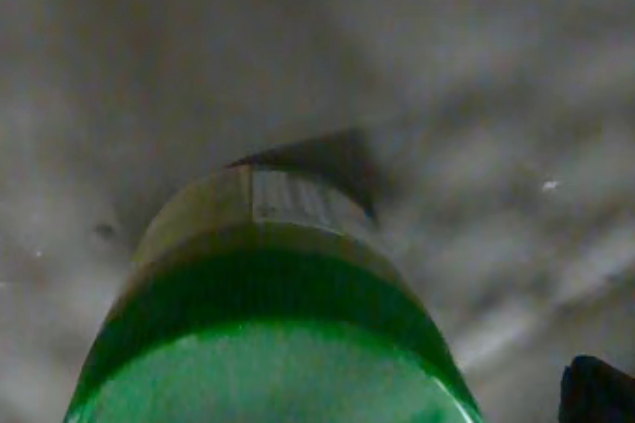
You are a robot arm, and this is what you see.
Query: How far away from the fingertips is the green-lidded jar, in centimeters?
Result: 1.9 cm
